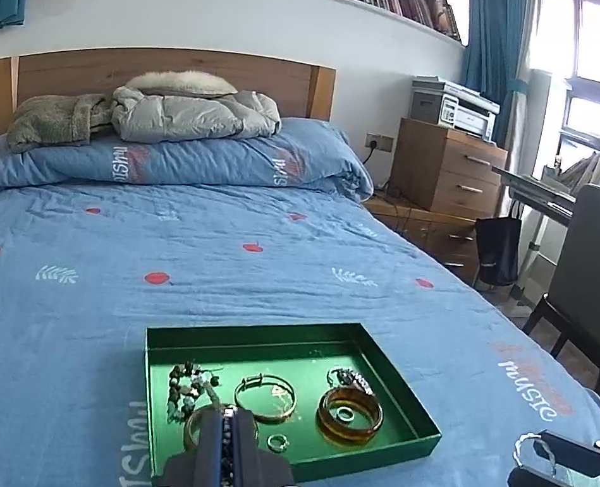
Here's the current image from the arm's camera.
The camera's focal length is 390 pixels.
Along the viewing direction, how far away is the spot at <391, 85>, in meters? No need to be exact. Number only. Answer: 1.97
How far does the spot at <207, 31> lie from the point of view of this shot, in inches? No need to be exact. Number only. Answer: 61
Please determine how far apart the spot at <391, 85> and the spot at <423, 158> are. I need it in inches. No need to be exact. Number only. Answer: 17
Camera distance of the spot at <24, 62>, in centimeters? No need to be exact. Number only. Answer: 126
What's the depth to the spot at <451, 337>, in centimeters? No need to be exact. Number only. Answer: 63
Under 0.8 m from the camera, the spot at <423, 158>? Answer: no
